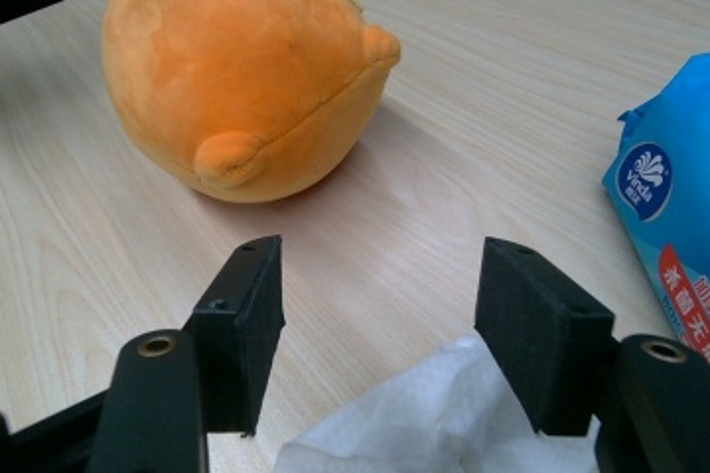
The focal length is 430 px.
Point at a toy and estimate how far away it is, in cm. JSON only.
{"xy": [247, 77], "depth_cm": 16.7}
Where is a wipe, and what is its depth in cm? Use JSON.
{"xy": [679, 180], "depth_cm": 15.2}
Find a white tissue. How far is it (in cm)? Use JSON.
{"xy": [438, 420], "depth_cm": 12.0}
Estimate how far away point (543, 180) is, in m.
0.22
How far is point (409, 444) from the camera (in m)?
0.14
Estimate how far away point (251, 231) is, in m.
0.22
